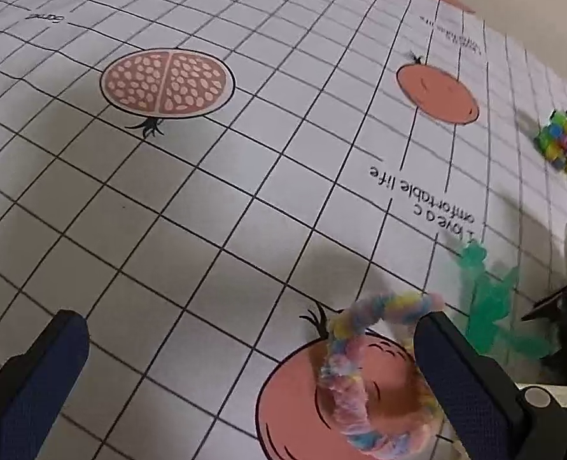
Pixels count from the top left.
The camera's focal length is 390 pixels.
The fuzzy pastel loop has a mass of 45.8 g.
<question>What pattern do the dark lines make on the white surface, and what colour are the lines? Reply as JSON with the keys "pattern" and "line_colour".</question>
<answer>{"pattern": "grid", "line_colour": "black"}</answer>
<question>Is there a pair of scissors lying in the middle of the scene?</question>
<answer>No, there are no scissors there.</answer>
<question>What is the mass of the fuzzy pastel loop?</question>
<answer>The fuzzy pastel loop has a mass of 45.8 g.</answer>
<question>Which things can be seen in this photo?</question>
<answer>Fuzzy multicoloured loop, green object, small multicoloured object, printed checked surface, dark gripper fingers</answer>
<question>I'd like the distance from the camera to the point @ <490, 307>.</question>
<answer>approximately 161 mm</answer>
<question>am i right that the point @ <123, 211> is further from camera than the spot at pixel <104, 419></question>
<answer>yes</answer>
